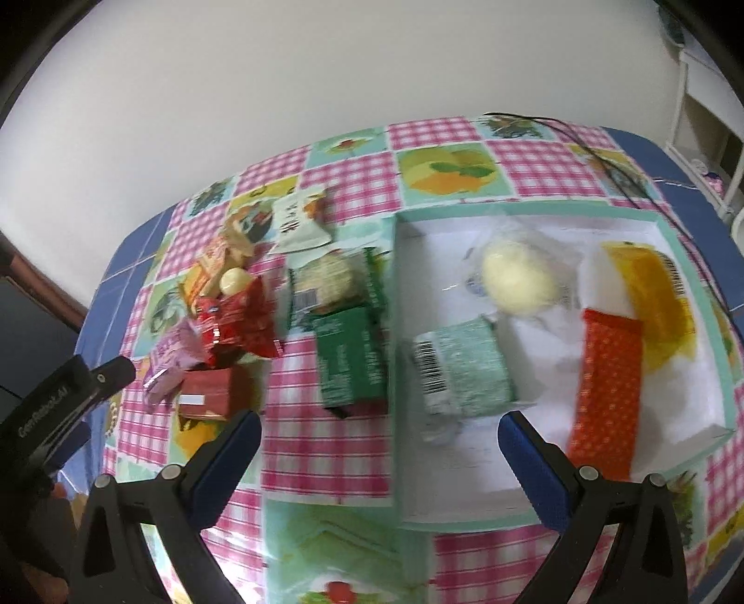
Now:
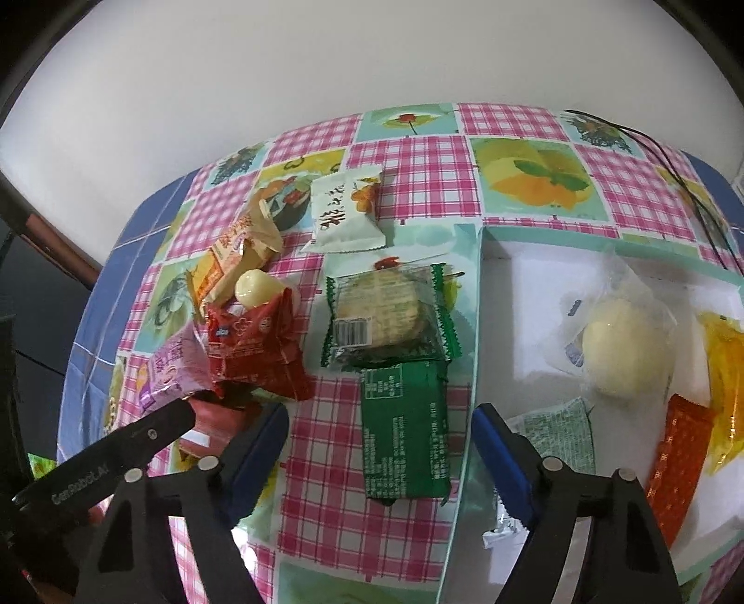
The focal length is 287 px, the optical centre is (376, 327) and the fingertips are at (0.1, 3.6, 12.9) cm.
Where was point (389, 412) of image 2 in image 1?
[334, 342]
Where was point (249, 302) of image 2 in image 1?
[231, 291]
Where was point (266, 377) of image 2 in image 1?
[246, 339]
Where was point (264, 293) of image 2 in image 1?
[242, 283]
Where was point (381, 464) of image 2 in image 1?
[333, 380]
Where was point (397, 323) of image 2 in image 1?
[338, 287]
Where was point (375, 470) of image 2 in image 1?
[329, 385]
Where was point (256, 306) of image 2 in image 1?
[237, 292]
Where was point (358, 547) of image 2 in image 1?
[327, 468]
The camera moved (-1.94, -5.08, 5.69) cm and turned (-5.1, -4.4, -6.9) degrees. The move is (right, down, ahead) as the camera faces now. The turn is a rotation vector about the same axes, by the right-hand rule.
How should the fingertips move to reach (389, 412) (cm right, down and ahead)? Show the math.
In image 1: (334, 342)
Lens distortion: small
With the camera's turn undone = (334, 342) rotated by (5.1, 4.4, 6.9) degrees = (356, 313)
Shift in y = 313 - 412 = -99 px
Pixels from centre = 313 - 327 = -14 px
Depth = (focal length · move down - pixels from centre · move ahead) / shift = (287 · (-5.08) - (-14) · 5.69) / (-99) = (-1457.96 - (-79.66)) / (-99) = -1378.3 / (-99) = 13.9 cm
Right of the camera = (x - centre x) · depth / focal length = (389 - 376) · 13.9 / 287 = 0.6 cm
Down from the camera = (y - centre y) · depth / focal length = (412 - 327) · 13.9 / 287 = 4.1 cm
From the fingertips = (right, down, depth) - fingertips = (0.6, 4.1, 13.9) - (0.1, 3.6, 12.9) = (0.5, 0.5, 1.0) cm
Between the fingers? maybe
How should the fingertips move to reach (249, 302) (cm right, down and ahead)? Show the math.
In image 1: (231, 291)
Lens distortion: too large to triangulate
Depth ≈ 18.0 cm
Right of the camera ≈ -8.6 cm
Down from the camera ≈ -1.7 cm
From the fingertips = (right, down, depth) - fingertips = (-8.6, -1.7, 18.0) - (0.1, 3.6, 12.9) = (-8.7, -5.3, 5.1) cm
Between the fingers? no
